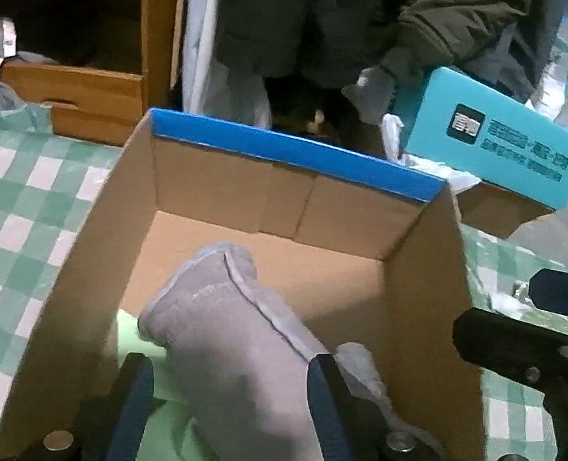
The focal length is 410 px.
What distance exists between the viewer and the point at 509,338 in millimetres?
109

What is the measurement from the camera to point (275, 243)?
1.164 feet

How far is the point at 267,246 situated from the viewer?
1.151ft

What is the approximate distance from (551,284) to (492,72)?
499 millimetres

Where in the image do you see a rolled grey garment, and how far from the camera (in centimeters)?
(250, 361), 20.3 centimeters

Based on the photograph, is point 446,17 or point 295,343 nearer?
point 295,343

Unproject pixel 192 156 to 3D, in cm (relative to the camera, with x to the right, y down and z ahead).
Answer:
(-6.7, -5.6, 29.7)

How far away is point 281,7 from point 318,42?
7.9cm

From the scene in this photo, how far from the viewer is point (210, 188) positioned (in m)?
0.322

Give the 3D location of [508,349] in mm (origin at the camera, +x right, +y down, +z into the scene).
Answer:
(70, 34, 107)

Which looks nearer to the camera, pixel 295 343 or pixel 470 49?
pixel 295 343

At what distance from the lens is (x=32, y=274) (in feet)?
0.954

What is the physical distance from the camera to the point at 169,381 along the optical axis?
0.238 metres

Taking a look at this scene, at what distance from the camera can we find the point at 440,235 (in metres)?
0.275

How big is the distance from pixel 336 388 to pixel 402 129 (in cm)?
52.8

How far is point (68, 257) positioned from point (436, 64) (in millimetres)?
494

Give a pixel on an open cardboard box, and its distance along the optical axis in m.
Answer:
(296, 157), 0.286 m

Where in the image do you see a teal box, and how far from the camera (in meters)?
(496, 142), 0.541 meters

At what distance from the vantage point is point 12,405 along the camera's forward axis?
0.453 ft

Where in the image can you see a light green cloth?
(170, 448)

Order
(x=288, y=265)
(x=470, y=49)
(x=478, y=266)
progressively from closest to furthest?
(x=288, y=265)
(x=478, y=266)
(x=470, y=49)
